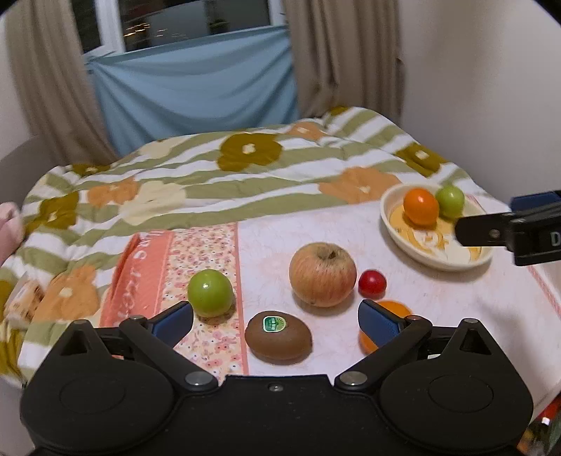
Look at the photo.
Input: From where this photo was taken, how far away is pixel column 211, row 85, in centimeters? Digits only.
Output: 124.7
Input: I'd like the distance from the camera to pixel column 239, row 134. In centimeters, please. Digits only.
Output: 103.6
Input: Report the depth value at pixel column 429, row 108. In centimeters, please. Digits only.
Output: 106.8
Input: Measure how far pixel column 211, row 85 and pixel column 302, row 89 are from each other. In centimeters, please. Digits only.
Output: 50.9
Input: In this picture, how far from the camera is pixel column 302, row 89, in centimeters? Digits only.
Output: 121.2
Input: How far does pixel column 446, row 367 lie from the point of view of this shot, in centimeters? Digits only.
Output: 5.7
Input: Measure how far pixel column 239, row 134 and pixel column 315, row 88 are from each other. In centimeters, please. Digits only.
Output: 51.2
